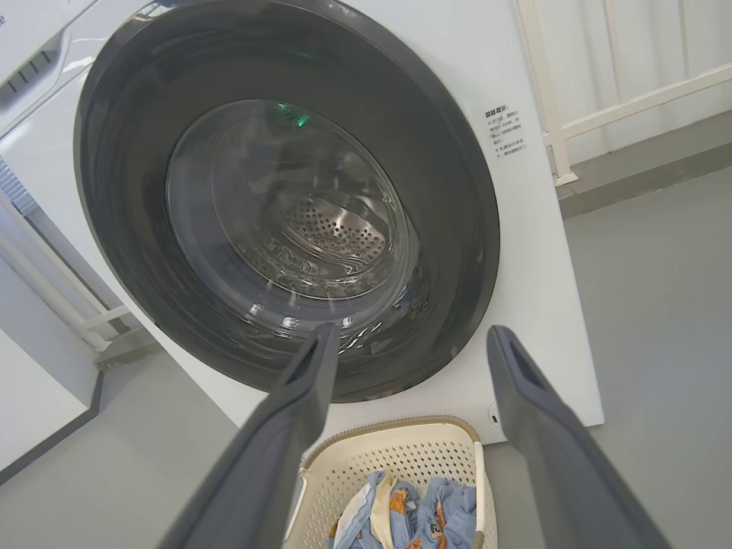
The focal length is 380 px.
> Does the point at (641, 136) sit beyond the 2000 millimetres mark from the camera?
no
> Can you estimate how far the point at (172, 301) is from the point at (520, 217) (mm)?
441 millimetres
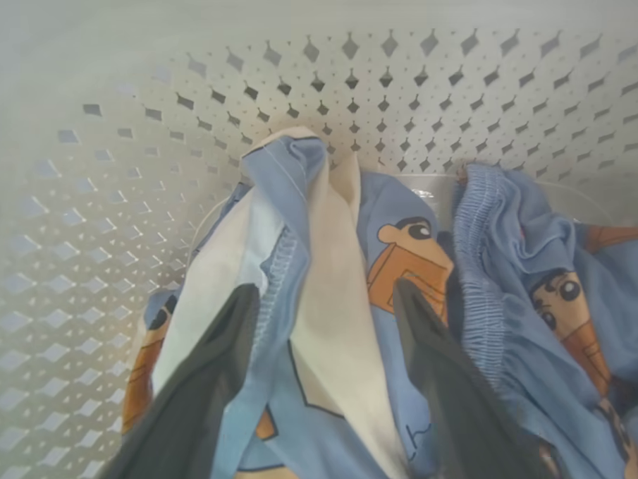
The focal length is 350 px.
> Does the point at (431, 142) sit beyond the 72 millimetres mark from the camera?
yes
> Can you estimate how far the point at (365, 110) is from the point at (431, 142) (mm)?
36 millimetres
